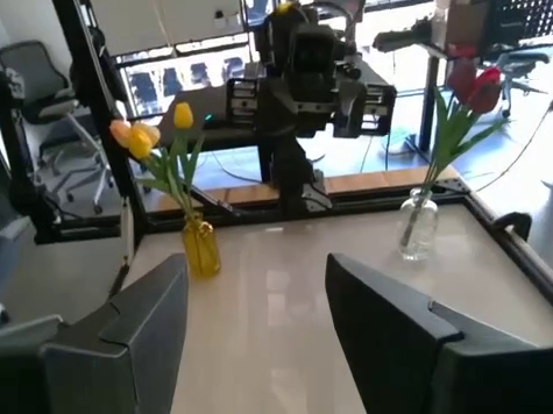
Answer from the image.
The yellow vase sits 69.6 cm from the camera.
The yellow vase is approximately 5.9 cm in width.
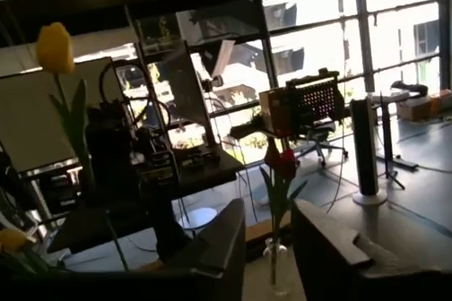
The yellow tulip @ x=54, y=40 sits 29.4 cm from the camera.
